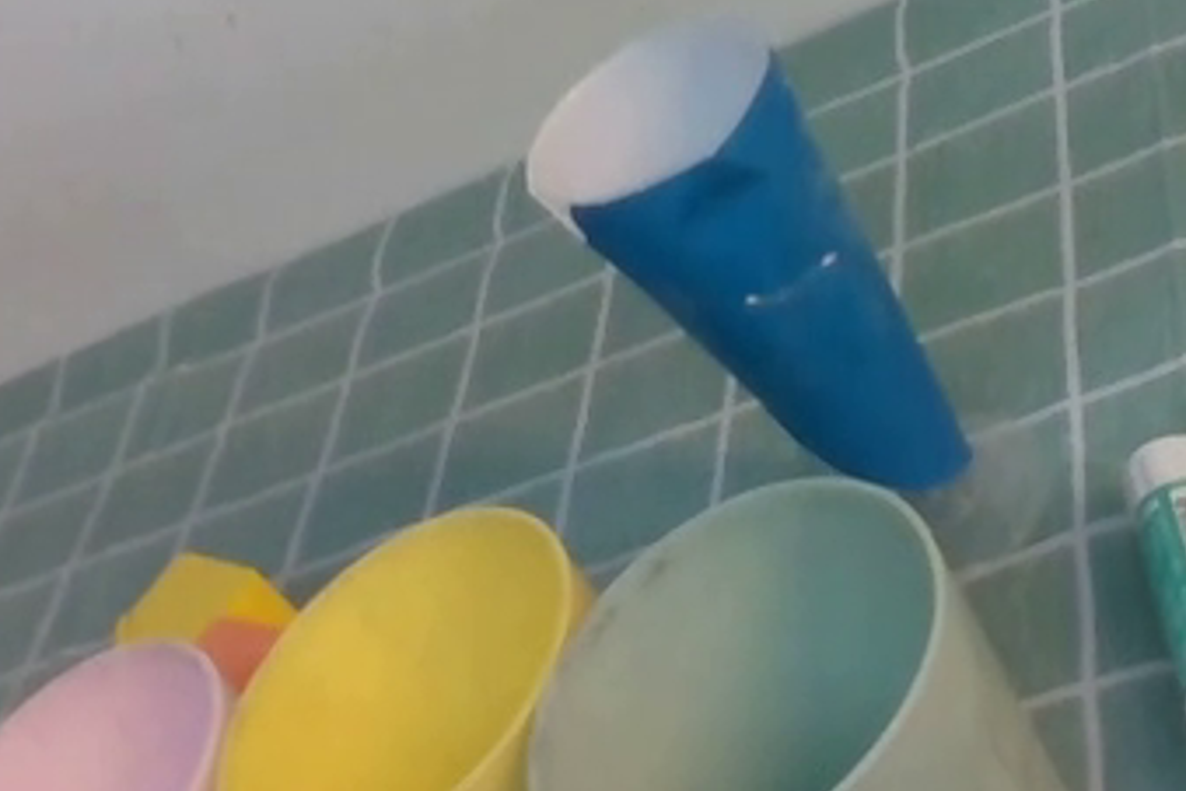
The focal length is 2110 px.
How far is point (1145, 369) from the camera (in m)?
0.458
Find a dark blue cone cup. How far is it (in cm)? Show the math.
Location: (676, 159)
Endpoints: (597, 71), (943, 393)
Size in the image = sqrt((943 - 597)^2 + (393 - 71)^2) = 473 px
Actual size: about 9.9 cm
Depth = focal length * actual size / size in the image = 2110 * 9.9 / 473 = 44.2 cm
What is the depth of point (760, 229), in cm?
38.3
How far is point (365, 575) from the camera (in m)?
0.407
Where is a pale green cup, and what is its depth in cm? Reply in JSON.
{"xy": [785, 747], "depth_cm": 38.2}
